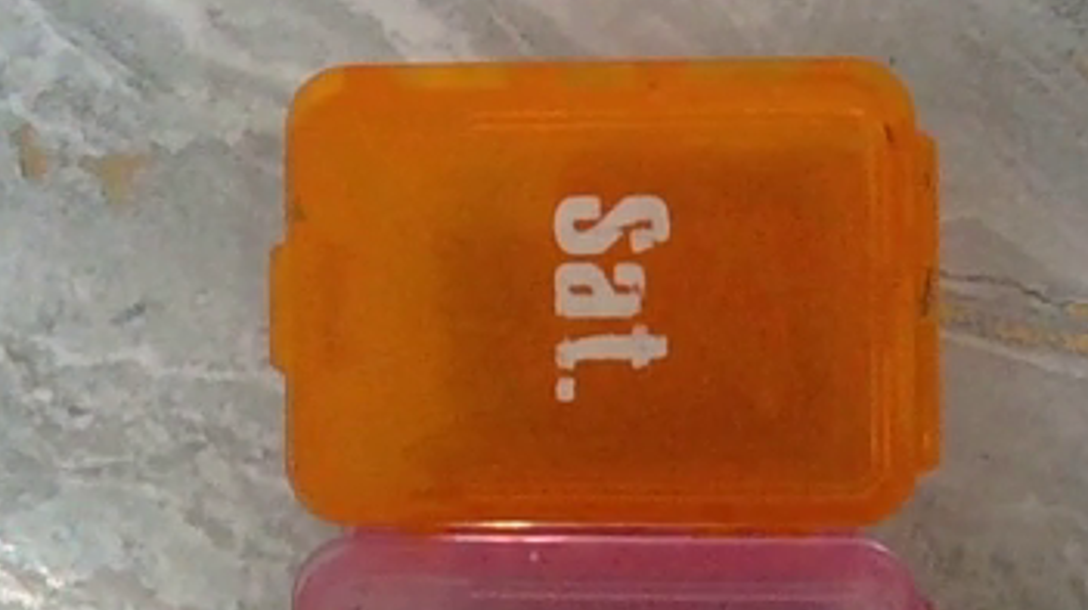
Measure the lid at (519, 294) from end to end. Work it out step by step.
Actual size ≈ 4.0 cm
Edge pixels: (274, 294), (931, 294)
Size in the image = 931 − 274 = 657 px
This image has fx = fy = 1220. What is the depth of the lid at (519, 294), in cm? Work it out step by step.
Depth = focal length × actual size ÷ size in the image = 1220 × 4.0 ÷ 657 = 7.4 cm
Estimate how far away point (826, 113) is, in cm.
7.2
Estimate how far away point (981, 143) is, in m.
0.094
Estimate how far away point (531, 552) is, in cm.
7.2
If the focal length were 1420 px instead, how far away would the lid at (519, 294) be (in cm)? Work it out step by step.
Depth = focal length × actual size ÷ size in the image = 1420 × 4.0 ÷ 657 = 8.6 cm
